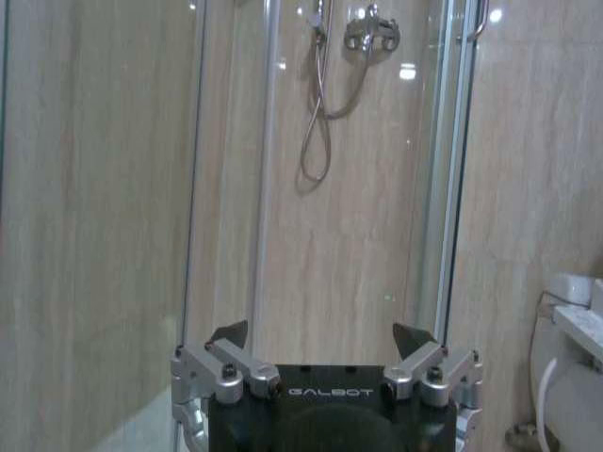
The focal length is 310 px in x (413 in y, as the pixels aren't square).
Input: For this image, determine the depth of the surface at (x=306, y=336).
A: 73.8 centimetres B: 121.1 centimetres C: 45.0 centimetres
Output: B
Input: Find the depth of the surface at (x=231, y=222).
A: 51.8 centimetres B: 80.9 centimetres C: 126.6 centimetres D: 198.0 centimetres
Output: C
Input: Looking at this photo, what's the depth of the surface at (x=217, y=90)?
A: 117.7 centimetres B: 60.4 centimetres C: 229.3 centimetres
Output: A
